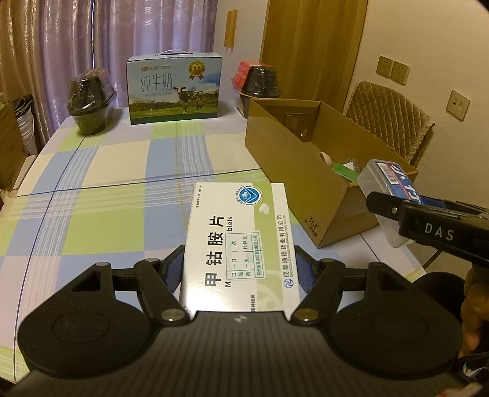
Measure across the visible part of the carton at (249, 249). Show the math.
True span ≈ 6.7 cm
Opposite edges: (185, 249), (294, 250)
Span in the image = √((294 - 185)² + (250 - 249)²) = 109 px
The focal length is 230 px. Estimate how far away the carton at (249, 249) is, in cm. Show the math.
Distance = focal length · true span / span in the image = 230 · 6.7 / 109 = 14.1 cm
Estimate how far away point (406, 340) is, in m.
0.039
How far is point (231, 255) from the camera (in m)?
0.133
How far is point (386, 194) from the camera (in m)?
0.160
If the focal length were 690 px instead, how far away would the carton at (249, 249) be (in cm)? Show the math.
Distance = focal length · true span / span in the image = 690 · 6.7 / 109 = 42.4 cm
